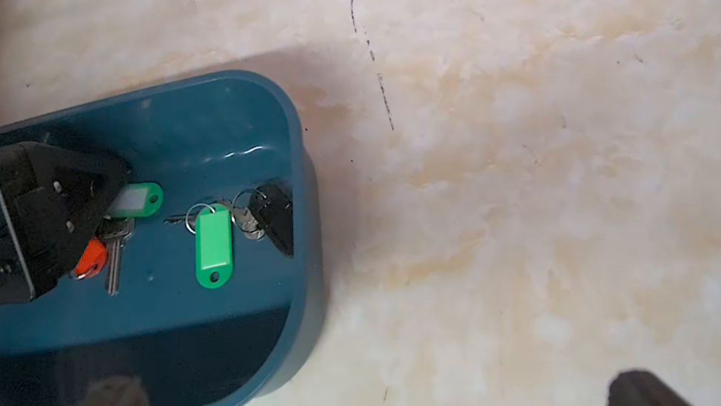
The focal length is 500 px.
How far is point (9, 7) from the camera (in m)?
0.468
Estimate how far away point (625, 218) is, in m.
0.267
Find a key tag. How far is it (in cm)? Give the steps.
Location: (212, 227)
Opposite edges: (205, 204), (221, 286)
Span in the image = sqrt((221 - 205)^2 + (286 - 204)^2) = 84 px
Physical span ≈ 5.0 cm
Distance from the camera = focal length * physical span / span in the image = 500 * 5.0 / 84 = 29.8 cm
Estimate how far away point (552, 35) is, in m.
0.326
